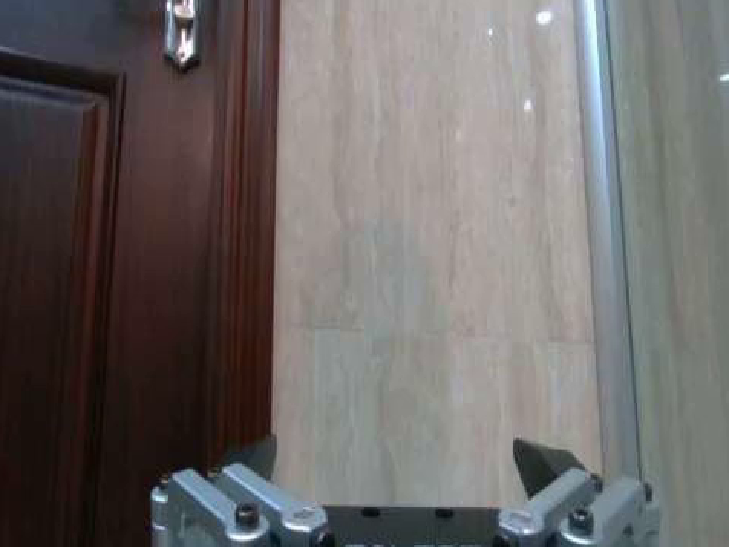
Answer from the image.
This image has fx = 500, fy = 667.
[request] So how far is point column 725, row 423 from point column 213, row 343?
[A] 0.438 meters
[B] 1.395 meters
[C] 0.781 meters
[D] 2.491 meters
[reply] C
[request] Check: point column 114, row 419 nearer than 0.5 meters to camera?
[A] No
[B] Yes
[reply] A
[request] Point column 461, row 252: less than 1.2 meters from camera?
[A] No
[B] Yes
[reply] B
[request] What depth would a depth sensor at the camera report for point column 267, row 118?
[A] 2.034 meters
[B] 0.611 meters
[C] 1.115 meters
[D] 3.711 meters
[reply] B
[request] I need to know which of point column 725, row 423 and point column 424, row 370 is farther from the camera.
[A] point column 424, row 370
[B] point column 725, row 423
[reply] B
